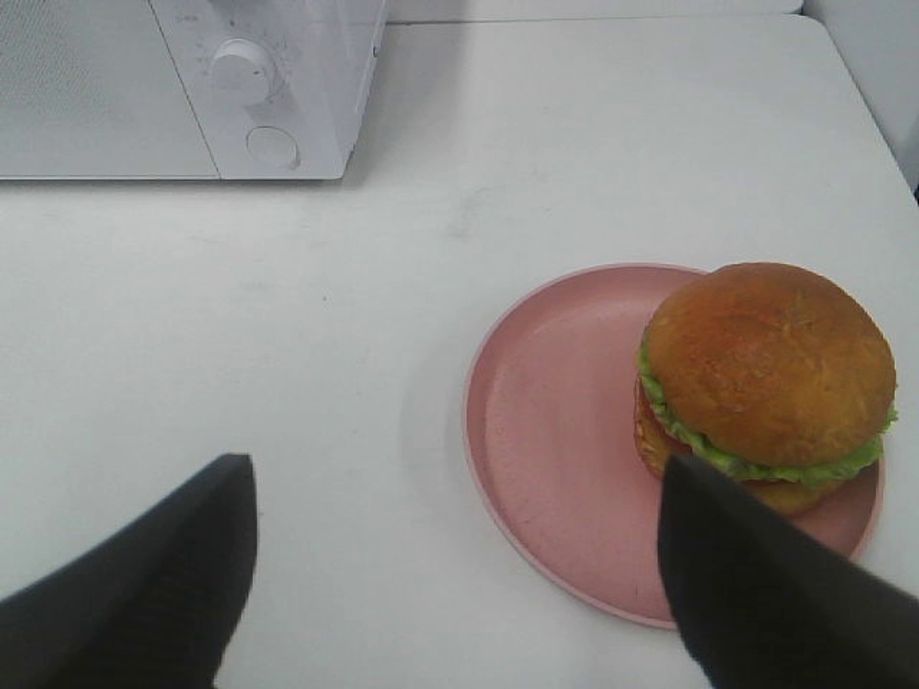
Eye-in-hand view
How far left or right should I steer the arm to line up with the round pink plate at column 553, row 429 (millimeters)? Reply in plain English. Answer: My estimate is 57 millimeters to the right.
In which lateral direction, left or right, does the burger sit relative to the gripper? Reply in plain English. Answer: The answer is right.
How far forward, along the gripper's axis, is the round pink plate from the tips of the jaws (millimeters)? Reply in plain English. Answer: I'd say 245 millimeters.
